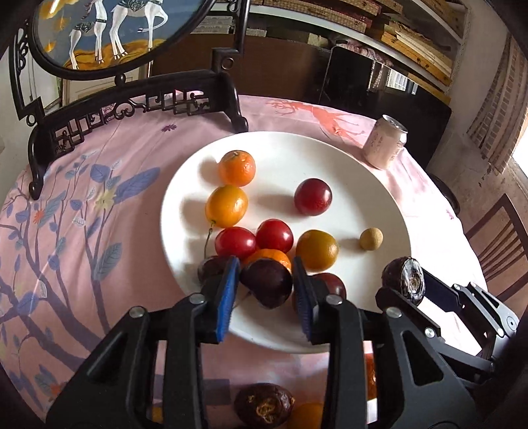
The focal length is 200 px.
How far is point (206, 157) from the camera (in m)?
0.21
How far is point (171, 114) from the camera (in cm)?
32.3
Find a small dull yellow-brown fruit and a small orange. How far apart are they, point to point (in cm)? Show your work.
Small dull yellow-brown fruit: at (371, 239), depth ~ 18.4 cm
Small orange: at (237, 167), depth ~ 19.7 cm
Gap in the image plane ~ 15.3 cm
Depth gap = 19.7 - 18.4 = 1.3 cm
Distance = sqrt(gap in the image plane**2 + depth gap**2) = sqrt(15.3**2 + 1.3**2) = 15.4 cm
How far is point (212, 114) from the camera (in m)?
0.33
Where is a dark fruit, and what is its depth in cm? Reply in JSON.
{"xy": [266, 277], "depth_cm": 10.4}
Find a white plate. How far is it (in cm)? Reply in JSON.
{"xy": [286, 158], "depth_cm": 25.8}
